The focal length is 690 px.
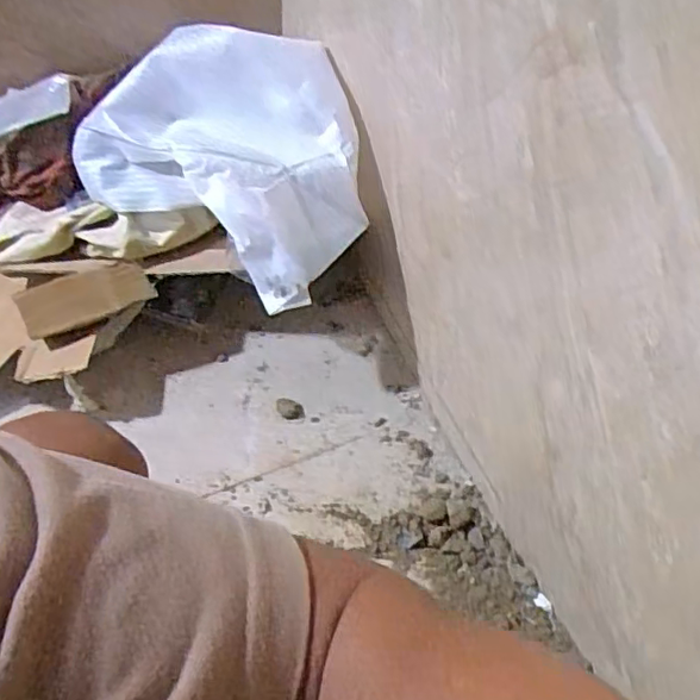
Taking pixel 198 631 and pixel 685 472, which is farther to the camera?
pixel 685 472

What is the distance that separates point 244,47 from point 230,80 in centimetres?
4.2

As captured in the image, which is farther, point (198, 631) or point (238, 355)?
point (238, 355)

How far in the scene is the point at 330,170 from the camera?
2.568 ft

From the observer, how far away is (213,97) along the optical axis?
80.3 cm

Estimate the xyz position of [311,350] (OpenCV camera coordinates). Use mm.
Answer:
(-52, 1, 929)

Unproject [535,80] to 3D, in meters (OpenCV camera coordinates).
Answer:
(0.135, -0.196, 0.502)

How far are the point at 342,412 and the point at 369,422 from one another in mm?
37

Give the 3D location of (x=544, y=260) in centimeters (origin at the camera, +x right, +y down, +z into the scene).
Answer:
(18.2, -8.4, 64.4)

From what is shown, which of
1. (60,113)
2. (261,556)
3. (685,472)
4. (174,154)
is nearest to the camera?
(261,556)

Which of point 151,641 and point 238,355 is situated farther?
point 238,355

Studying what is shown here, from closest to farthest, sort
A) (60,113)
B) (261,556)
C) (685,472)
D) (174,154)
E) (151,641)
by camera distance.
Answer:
(151,641), (261,556), (685,472), (174,154), (60,113)

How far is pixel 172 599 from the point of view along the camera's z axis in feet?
0.603

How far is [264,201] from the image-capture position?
764 mm

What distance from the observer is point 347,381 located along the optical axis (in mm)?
908

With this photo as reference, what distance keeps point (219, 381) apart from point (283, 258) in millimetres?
224

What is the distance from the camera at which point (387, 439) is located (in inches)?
34.17

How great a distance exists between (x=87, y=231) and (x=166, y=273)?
122 millimetres

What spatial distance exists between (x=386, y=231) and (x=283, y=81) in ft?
0.683

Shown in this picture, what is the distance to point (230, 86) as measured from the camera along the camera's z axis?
2.605 ft

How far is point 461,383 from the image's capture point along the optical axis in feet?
2.576

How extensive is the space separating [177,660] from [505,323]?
1.896 ft

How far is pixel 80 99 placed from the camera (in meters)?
0.873
